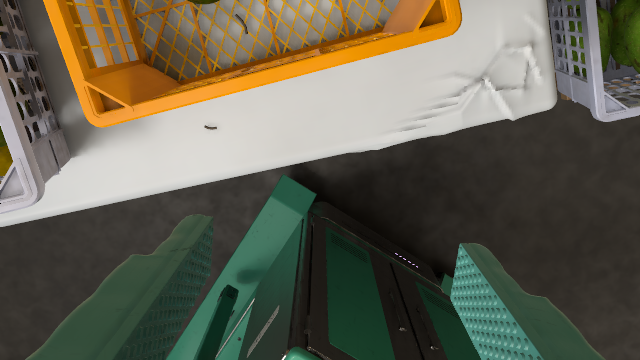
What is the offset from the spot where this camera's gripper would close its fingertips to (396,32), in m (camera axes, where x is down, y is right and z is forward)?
(-0.149, 0.056, 0.218)

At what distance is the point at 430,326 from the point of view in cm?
86.0

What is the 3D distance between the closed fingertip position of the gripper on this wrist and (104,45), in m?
0.327

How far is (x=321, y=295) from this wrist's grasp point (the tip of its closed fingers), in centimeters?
52.1

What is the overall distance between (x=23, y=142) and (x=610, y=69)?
0.718 meters

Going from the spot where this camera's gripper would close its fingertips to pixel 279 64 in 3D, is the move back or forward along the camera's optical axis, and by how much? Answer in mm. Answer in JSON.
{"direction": "forward", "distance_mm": 208}

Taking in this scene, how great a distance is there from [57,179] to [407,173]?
895 millimetres

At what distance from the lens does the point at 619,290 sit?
1.361m

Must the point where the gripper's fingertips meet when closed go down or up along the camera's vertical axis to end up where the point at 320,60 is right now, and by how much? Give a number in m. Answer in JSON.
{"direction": "up", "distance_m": 0.118}

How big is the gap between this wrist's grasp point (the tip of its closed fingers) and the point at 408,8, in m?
0.297

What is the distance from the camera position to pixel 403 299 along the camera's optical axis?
0.907 meters

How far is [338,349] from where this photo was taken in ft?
1.976

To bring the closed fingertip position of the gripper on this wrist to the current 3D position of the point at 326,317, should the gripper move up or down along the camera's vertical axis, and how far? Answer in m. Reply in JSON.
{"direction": "down", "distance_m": 0.142}

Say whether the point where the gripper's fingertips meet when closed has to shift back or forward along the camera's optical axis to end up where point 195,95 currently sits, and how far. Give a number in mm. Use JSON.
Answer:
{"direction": "forward", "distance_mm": 187}

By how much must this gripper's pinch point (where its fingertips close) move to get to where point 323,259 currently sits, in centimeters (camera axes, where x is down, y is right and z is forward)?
(9.7, 0.0, 64.0)

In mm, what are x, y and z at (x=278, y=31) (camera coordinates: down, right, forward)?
(-142, -40, 503)

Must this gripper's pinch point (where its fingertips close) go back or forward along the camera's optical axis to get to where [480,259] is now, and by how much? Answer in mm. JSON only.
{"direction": "back", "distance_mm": 19}

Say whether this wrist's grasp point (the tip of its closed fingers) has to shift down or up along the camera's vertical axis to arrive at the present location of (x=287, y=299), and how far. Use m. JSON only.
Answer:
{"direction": "down", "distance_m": 0.134}

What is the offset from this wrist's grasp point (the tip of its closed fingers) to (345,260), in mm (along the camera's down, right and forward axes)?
(108, 38, 697)

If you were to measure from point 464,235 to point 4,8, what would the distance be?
44.22 inches
